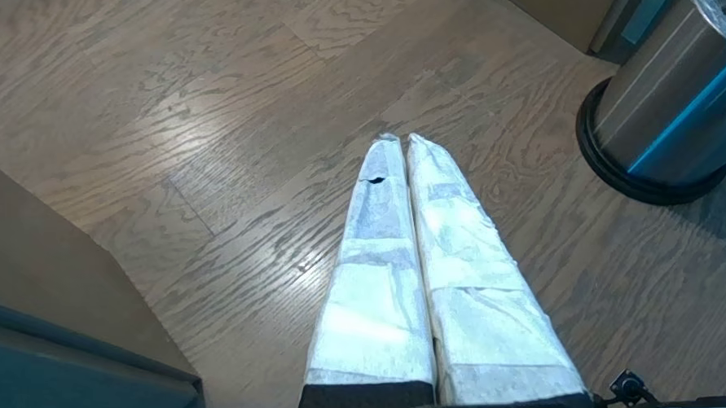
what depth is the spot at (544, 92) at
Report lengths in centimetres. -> about 88.3cm
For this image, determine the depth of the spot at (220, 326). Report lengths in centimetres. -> about 73.2cm
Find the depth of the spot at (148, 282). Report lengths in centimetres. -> about 75.8cm
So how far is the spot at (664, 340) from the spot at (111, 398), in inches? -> about 26.7in
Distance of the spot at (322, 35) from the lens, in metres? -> about 0.940m
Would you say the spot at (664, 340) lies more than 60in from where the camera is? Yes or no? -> no
